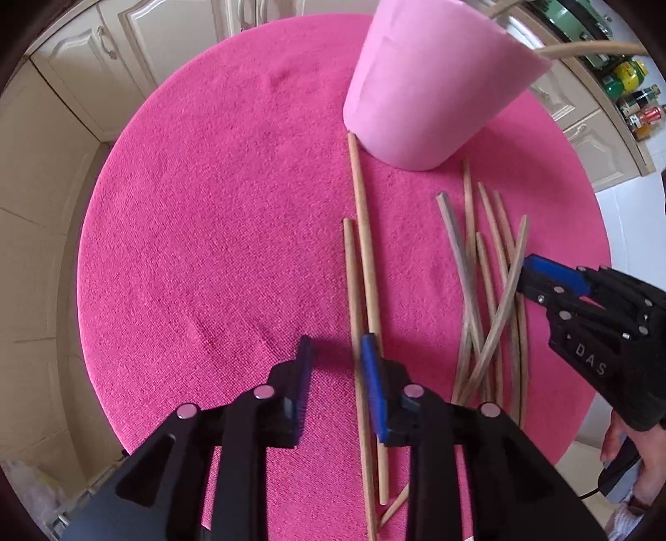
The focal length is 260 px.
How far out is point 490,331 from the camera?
13.1cm

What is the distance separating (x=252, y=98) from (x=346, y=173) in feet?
0.278

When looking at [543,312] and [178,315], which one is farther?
[543,312]

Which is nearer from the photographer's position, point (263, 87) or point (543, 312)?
point (263, 87)

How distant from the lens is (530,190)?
0.166 m

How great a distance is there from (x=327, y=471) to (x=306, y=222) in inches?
5.54

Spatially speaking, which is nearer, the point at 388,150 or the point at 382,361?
the point at 382,361

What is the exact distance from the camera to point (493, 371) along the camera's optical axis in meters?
0.139

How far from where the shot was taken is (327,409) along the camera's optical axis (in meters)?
0.121

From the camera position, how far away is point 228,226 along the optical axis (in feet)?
0.399

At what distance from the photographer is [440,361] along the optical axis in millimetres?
134

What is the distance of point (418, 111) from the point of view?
9.4 centimetres

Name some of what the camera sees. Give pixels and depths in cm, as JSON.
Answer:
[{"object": "pink cup", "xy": [433, 83], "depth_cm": 7.5}]

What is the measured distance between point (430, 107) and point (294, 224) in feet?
0.288

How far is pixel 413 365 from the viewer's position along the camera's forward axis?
0.430ft

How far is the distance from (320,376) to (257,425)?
62 mm

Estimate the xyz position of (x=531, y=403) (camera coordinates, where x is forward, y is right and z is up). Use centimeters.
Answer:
(14.9, 16.6, -10.6)

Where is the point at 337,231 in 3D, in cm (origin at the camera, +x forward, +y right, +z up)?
(13.1, 0.1, 2.4)
